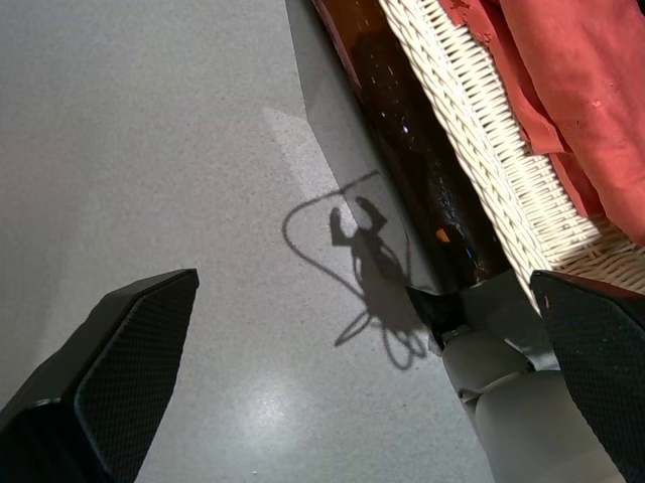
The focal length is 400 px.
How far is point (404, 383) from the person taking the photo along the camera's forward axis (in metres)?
0.610

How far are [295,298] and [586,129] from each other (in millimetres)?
475

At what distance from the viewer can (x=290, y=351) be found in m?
0.634

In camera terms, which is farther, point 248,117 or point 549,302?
point 248,117

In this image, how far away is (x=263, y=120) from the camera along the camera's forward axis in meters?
0.607

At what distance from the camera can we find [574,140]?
8.74 inches

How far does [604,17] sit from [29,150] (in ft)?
2.665

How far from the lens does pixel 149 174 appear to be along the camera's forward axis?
25.27 inches

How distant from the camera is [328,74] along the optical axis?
0.331 meters

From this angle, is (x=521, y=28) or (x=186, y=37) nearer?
(x=521, y=28)

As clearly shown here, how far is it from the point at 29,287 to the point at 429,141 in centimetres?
74.9

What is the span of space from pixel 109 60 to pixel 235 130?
0.252 metres

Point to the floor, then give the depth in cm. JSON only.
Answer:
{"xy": [151, 151], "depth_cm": 63.9}

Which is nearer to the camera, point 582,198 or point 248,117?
point 582,198

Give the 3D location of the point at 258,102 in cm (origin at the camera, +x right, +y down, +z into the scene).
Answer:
(-9.3, -21.9, 60.3)

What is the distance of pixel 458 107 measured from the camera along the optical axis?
0.682 ft

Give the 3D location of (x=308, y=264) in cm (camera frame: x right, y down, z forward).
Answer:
(-1.7, 3.0, 61.9)

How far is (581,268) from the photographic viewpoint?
9.36 inches
